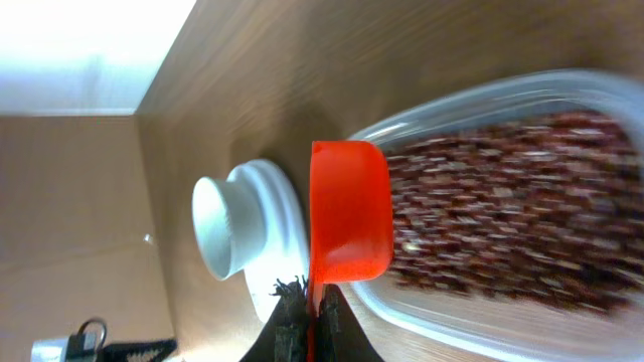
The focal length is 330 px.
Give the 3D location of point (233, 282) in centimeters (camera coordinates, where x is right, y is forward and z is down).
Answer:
(-15.3, 58.4, 18.2)

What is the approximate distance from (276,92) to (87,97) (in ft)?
2.530

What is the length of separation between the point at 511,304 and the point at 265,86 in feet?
1.137

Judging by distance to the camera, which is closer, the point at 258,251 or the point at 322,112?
the point at 322,112

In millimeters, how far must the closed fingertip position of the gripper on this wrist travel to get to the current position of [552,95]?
110

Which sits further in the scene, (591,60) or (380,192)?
(591,60)

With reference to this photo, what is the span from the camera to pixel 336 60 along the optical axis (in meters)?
0.303

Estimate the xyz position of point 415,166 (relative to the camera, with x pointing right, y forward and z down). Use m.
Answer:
(0.056, 0.190, -0.008)

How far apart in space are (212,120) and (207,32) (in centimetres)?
14.0

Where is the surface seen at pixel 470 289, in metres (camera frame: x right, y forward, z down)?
(0.083, 0.177, 0.059)

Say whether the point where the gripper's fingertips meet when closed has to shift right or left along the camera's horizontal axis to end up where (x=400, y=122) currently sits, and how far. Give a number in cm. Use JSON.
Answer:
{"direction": "right", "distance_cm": 4.3}

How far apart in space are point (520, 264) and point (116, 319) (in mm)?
1185

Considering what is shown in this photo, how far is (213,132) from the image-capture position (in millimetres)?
562

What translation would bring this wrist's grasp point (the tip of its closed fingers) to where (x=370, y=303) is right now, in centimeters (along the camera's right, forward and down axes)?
(3.2, 10.5, 4.1)

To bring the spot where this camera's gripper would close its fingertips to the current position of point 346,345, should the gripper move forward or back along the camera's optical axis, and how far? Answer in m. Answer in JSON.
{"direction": "back", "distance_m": 0.035}

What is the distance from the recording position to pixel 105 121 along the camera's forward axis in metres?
1.033

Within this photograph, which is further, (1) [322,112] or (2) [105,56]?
(2) [105,56]

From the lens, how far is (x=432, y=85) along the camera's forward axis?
230 mm

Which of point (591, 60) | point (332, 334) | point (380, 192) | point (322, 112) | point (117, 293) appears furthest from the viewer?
point (117, 293)

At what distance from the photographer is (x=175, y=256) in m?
0.902

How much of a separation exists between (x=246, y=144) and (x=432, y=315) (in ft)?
1.173

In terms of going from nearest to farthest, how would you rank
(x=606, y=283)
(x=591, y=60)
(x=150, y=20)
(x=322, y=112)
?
1. (x=606, y=283)
2. (x=591, y=60)
3. (x=322, y=112)
4. (x=150, y=20)

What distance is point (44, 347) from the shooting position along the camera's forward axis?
32.9 centimetres

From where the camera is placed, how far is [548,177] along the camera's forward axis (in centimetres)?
14.5

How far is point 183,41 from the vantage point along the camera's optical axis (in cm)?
62.1

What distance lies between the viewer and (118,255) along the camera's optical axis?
1.025 metres

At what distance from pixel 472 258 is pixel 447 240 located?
0.051ft
